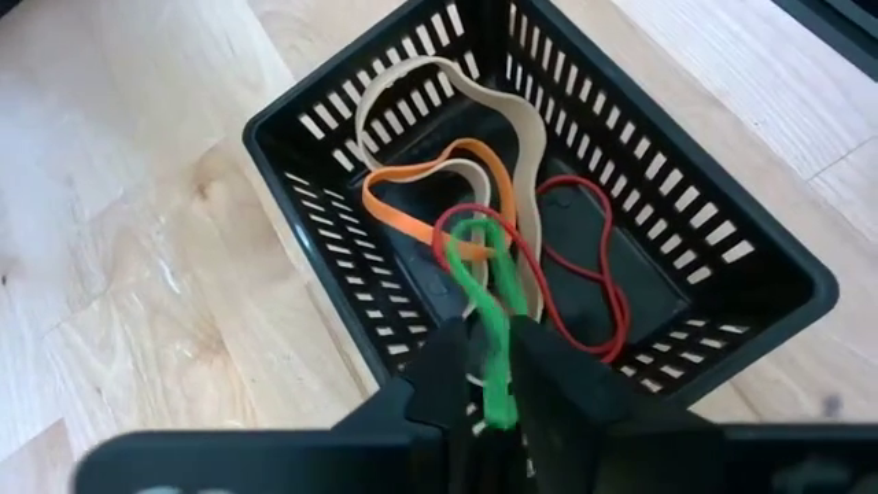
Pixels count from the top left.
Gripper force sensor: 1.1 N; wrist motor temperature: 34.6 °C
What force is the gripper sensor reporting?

1.1 N

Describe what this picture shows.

A gripper holds a green band over a black slotted basket containing orange, red and beige bands, on a light wooden surface.

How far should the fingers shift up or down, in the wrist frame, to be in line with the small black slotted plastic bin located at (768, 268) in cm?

up by 1.2

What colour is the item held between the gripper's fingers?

The item held between the gripper's fingers is green.

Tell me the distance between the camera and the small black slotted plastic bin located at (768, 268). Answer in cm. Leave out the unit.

11.6

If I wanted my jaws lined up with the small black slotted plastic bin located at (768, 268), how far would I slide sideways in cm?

right by 7.6

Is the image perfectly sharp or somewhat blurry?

Somewhat blurry

